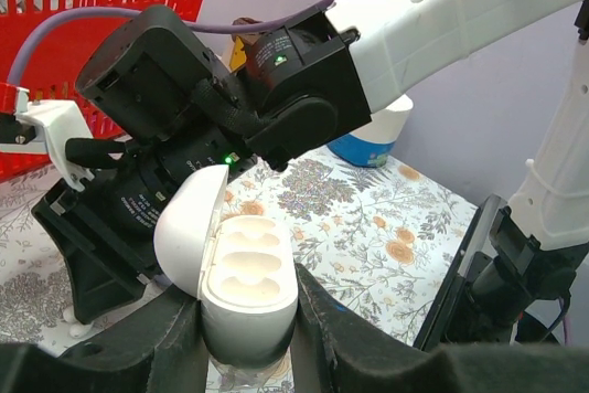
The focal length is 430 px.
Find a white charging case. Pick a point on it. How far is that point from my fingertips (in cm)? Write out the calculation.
Where the fingertips would meet: at (249, 270), depth ≈ 14.9 cm
White charging case: at (234, 264), depth ≈ 11.5 cm
Ahead = object depth - fingertip depth = 11.5 - 14.9 = -3.4 cm
Right of the fingertips ≈ -0.4 cm
Down from the fingertips ≈ -0.6 cm
Distance = √(ahead² + right² + down²) = √((-3.4)² + (-0.4)² + (-0.6)²) = 3.5 cm
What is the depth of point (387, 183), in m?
0.692
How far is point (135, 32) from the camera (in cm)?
23.5
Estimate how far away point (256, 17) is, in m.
0.846
